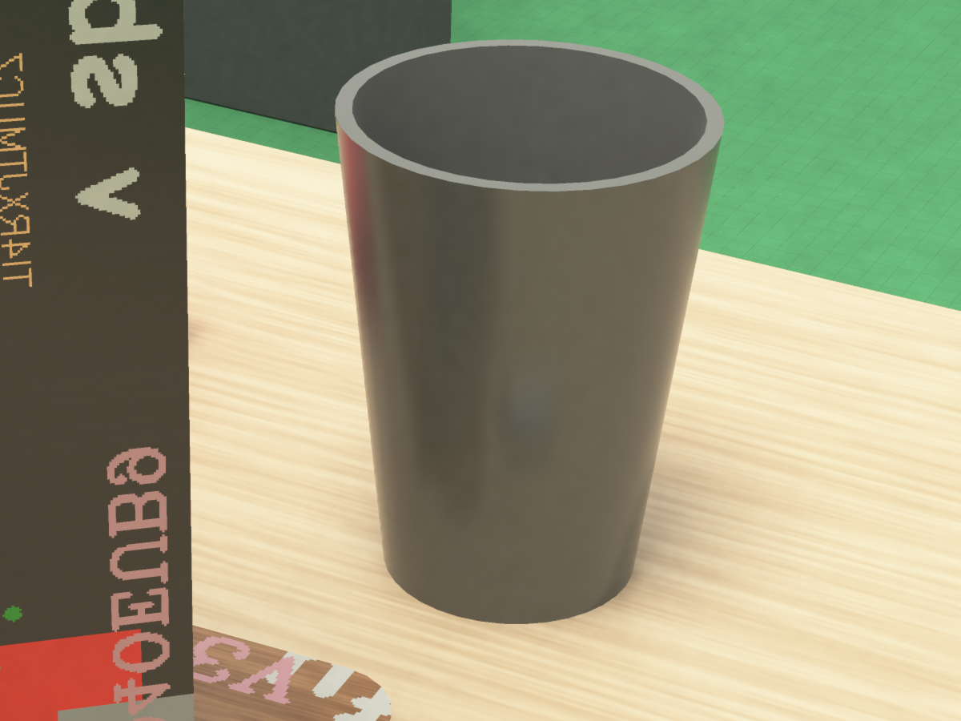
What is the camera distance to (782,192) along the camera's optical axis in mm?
2655

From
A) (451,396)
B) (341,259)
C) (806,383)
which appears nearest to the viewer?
(451,396)

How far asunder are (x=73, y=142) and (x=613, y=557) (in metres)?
0.204

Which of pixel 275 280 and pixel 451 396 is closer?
pixel 451 396

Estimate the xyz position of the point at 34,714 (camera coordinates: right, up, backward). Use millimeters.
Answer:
(-58, -46, -368)

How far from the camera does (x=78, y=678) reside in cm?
36.7

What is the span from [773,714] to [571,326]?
0.077 metres

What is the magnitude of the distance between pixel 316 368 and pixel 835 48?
2452mm

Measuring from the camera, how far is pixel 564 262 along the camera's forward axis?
46.9 cm

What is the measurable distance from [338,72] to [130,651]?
236.2cm

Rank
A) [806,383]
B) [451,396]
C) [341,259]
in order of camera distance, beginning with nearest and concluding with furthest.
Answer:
[451,396] → [806,383] → [341,259]

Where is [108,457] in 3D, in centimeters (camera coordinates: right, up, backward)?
(-4.7, -1.2, -35.4)

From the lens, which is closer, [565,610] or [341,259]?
[565,610]

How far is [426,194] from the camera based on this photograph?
466 millimetres

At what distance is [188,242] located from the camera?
0.649 metres

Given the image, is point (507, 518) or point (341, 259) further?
point (341, 259)

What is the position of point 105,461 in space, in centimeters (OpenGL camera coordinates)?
(-4.7, -1.3, -35.4)

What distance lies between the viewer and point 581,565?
0.508 m

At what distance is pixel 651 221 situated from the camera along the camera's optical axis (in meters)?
0.472

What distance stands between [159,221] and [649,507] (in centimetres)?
22.6

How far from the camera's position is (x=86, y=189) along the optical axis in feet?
1.102

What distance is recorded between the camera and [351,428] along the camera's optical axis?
57.4 centimetres

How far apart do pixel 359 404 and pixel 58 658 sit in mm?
221
